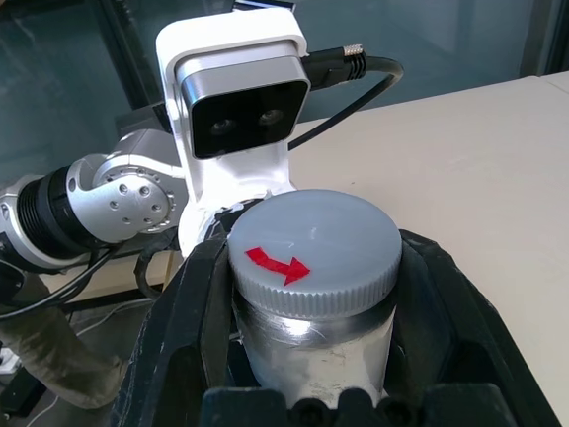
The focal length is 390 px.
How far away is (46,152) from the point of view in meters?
1.170

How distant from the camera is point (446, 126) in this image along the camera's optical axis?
1.956ft

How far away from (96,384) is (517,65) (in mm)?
1729

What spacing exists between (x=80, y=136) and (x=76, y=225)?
1062mm

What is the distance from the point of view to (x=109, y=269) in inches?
60.37

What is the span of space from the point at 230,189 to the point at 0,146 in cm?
125.2

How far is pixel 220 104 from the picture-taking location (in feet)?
0.463

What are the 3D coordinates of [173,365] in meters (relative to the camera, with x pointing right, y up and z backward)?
(-0.021, -0.029, -0.074)

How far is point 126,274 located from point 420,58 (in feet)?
4.273

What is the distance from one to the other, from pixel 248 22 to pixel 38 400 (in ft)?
4.777

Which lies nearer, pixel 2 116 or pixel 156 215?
pixel 156 215

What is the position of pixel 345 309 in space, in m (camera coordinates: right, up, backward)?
(0.017, -0.026, -0.107)

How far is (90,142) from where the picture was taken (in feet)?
3.871

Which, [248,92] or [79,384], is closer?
[248,92]

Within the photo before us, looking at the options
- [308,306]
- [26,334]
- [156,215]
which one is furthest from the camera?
[26,334]

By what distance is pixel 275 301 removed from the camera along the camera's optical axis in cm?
10.7

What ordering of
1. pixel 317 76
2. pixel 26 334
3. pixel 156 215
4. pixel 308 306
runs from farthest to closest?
1. pixel 26 334
2. pixel 156 215
3. pixel 317 76
4. pixel 308 306

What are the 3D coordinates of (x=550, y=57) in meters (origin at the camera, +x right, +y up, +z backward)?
(0.985, 0.576, -1.450)

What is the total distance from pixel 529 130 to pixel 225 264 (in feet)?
1.878

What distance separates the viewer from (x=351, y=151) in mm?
578

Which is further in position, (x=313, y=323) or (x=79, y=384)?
(x=79, y=384)

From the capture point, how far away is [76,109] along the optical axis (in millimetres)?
1114

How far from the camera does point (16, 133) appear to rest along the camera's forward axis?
111.7cm
